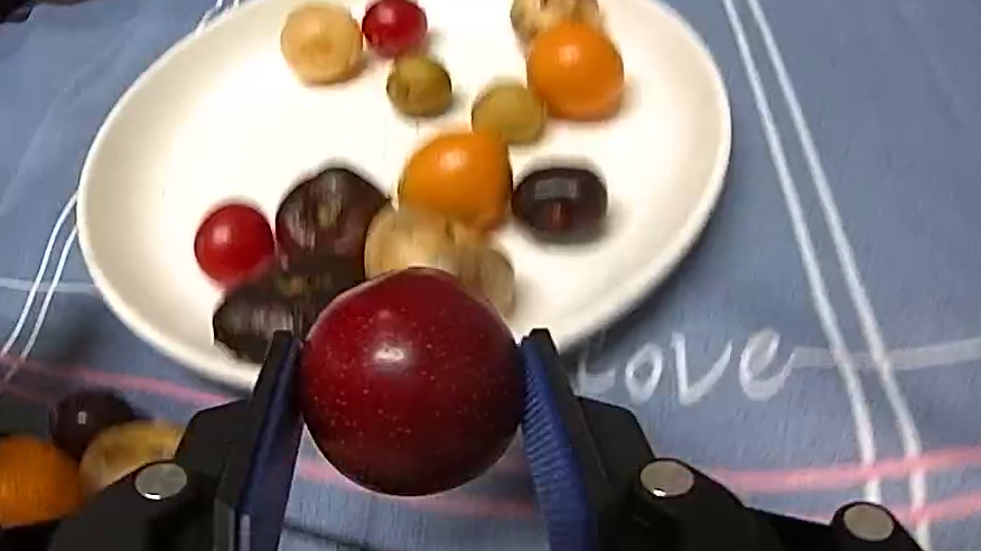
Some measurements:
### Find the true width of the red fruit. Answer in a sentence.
The red fruit is roughly 0.037 m across.

